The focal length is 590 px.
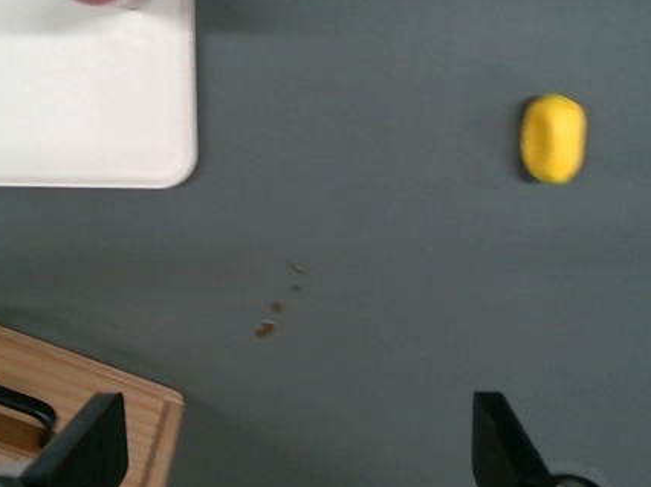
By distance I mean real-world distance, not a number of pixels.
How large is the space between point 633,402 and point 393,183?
15.57 inches

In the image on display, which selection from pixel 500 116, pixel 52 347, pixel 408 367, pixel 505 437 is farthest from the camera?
pixel 408 367

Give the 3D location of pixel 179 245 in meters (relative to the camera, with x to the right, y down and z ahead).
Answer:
(-0.139, 0.001, 0.563)

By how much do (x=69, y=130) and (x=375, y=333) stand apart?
35.3 centimetres

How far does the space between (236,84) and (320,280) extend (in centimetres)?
20.6

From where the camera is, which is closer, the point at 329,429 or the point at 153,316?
the point at 153,316

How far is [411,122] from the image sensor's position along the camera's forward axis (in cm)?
54.1

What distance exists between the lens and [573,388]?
66.9cm

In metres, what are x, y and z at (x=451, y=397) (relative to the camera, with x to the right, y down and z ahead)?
(0.138, 0.169, 0.657)

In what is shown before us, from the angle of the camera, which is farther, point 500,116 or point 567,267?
point 567,267

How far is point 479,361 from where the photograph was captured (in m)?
0.643

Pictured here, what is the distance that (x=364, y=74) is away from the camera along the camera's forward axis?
521 mm

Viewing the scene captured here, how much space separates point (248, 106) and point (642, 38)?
37.2 cm

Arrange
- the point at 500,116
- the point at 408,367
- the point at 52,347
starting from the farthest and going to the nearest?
the point at 408,367 > the point at 52,347 > the point at 500,116

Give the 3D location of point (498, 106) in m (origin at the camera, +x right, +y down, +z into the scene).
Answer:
(0.163, -0.129, 0.544)

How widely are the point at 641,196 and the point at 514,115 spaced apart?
0.166m

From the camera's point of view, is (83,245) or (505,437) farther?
(83,245)

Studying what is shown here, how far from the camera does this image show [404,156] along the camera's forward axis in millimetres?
552

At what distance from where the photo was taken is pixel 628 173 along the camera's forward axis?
0.581 m

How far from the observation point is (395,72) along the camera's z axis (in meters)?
0.523

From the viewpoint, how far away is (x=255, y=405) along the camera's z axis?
25.04 inches

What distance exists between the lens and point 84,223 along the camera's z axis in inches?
21.54

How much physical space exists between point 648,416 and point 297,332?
1.408ft
